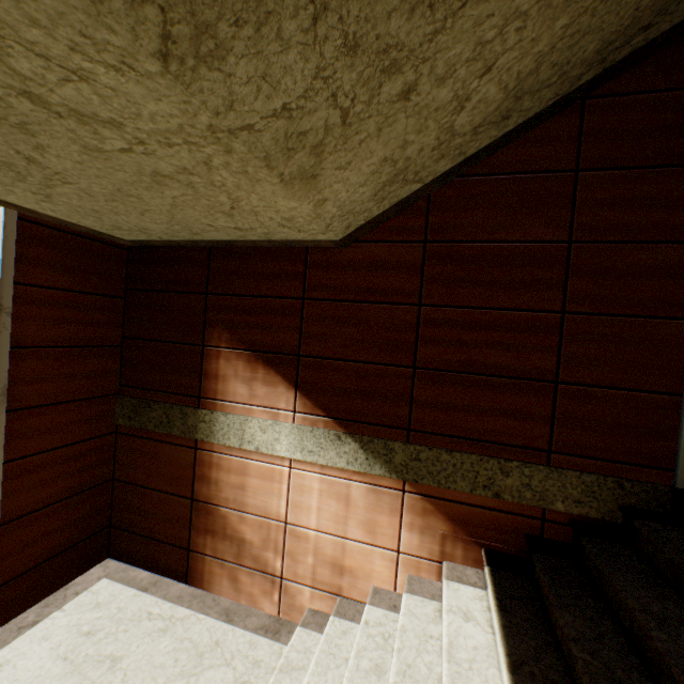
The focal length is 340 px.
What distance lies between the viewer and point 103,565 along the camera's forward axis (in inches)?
138

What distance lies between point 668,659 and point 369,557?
190 cm

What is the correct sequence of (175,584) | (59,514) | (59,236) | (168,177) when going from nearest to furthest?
(168,177), (59,236), (59,514), (175,584)

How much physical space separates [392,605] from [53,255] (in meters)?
3.96

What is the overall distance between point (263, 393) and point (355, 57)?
8.27ft

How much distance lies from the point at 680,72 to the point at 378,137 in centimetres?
222

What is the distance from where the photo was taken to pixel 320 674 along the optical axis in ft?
7.31

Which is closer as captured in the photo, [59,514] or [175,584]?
[59,514]

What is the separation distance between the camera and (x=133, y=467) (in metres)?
3.54

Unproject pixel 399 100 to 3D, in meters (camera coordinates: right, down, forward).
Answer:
(0.26, -1.11, 1.58)

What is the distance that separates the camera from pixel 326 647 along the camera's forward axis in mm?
2428

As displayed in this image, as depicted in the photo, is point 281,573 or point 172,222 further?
point 281,573

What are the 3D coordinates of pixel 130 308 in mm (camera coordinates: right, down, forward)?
(-2191, -350, 3551)

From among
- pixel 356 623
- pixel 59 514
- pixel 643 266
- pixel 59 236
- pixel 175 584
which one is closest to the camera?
pixel 643 266

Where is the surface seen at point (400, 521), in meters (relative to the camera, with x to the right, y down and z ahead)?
(0.47, 1.45, 2.77)

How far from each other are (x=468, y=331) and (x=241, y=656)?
3086 millimetres

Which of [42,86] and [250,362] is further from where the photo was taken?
[250,362]

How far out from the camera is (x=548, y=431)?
247 cm

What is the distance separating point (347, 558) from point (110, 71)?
10.9 feet

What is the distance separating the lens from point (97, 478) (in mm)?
3443

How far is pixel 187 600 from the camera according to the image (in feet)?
10.4

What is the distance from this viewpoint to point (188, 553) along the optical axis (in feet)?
11.0

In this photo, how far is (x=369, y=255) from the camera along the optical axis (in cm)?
284
